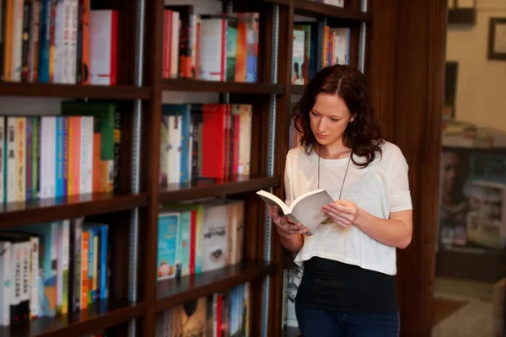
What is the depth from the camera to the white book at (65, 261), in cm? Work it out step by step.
Edge pixels: (65, 220), (63, 313)
Real span across the line of sight ~ 28.5 cm
Span in the image = sqrt((65 - 63)**2 + (313 - 220)**2) = 93 px
Focal length ~ 770 px
Distance from the camera = focal length * real span / span in the image = 770 * 28.5 / 93 = 236.0 cm
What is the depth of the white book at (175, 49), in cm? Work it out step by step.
Edge pixels: (176, 11), (174, 78)
Real span across the line of sight ~ 23.0 cm
Span in the image = sqrt((176 - 174)**2 + (78 - 11)**2) = 67 px
Distance from the camera = focal length * real span / span in the image = 770 * 23.0 / 67 = 264.3 cm
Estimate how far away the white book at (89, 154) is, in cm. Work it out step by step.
Edge pixels: (88, 116), (91, 192)
Real span across the line of sight ~ 23.8 cm
Span in the image = sqrt((91 - 88)**2 + (192 - 116)**2) = 76 px
Distance from the camera = focal length * real span / span in the image = 770 * 23.8 / 76 = 241.1 cm
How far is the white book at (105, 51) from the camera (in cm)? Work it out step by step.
Edge pixels: (104, 9), (104, 85)
Real span across the line of sight ~ 23.7 cm
Span in the image = 85 - 9 = 76 px
Distance from the camera = focal length * real span / span in the image = 770 * 23.7 / 76 = 240.1 cm
